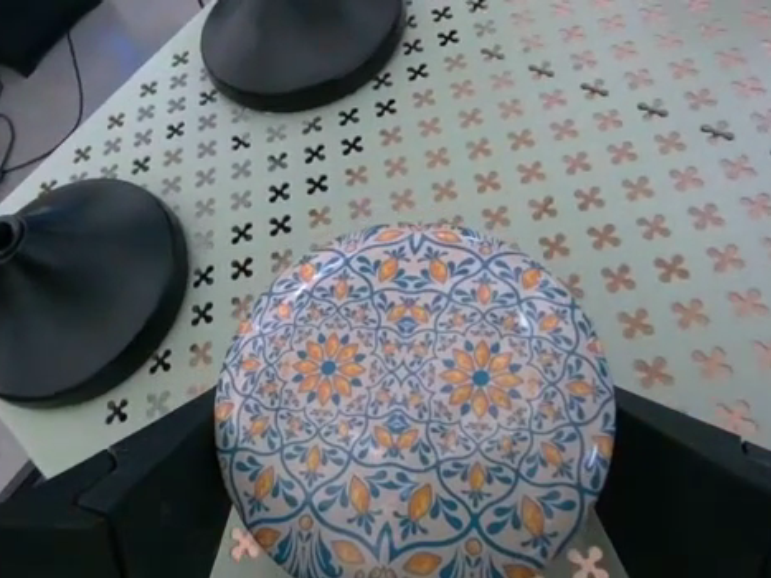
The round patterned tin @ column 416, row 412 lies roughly 2.6 cm from the fingertips.
